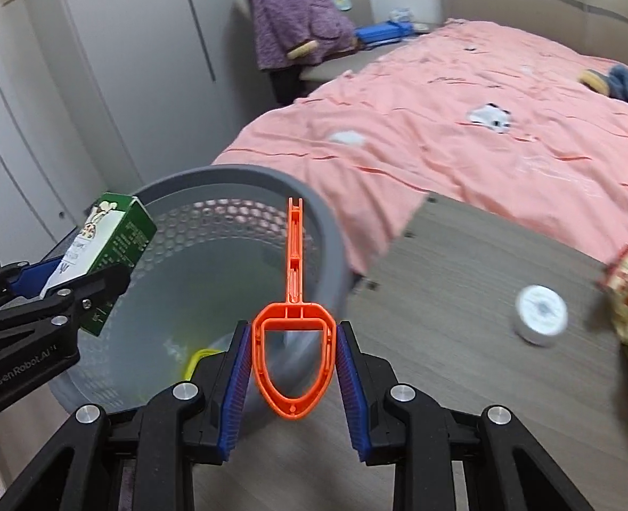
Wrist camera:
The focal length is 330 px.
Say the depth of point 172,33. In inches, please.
Approximately 39.1 in.

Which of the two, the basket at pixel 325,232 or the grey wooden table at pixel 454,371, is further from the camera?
The basket, I'd say.

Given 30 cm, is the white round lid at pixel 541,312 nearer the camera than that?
yes

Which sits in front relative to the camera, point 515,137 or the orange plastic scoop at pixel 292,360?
the orange plastic scoop at pixel 292,360

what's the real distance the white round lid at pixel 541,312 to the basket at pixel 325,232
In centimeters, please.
approx 15.8 cm

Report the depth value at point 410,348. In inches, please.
Estimated at 7.4 in.

